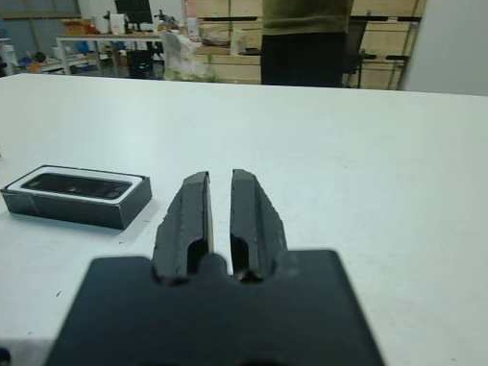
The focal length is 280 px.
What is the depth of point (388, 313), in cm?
15.5
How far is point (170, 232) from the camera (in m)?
0.085
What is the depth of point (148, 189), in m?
0.250
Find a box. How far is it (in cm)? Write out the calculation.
Position in the image: (78, 197)
Edge pixels: (4, 186), (145, 204)
Size in the image = sqrt((145 - 4)^2 + (204 - 186)^2) = 142 px
Real size: about 11.3 cm
Distance = focal length * real size / size in the image = 280 * 11.3 / 142 = 22.3 cm
